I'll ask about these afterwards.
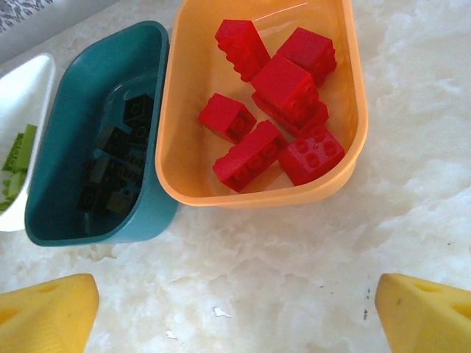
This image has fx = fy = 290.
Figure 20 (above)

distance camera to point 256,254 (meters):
0.246
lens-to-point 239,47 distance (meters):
0.254
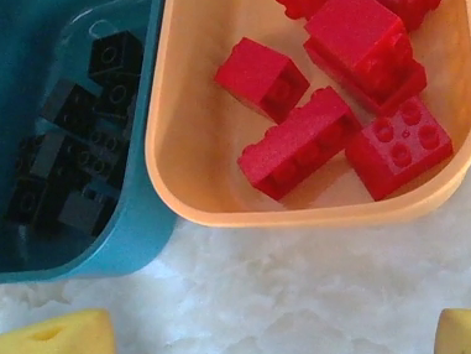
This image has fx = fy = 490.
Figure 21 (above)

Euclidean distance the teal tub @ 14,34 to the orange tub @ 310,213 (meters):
0.299
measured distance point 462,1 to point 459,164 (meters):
0.081
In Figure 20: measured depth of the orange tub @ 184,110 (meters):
0.278
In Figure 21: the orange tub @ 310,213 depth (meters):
0.198
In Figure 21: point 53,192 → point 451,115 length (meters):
0.256
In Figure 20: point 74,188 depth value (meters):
0.343
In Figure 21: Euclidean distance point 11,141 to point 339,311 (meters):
0.268
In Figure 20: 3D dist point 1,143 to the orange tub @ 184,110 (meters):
0.356
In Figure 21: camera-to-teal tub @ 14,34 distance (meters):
0.381
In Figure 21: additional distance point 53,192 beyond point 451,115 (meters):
0.095
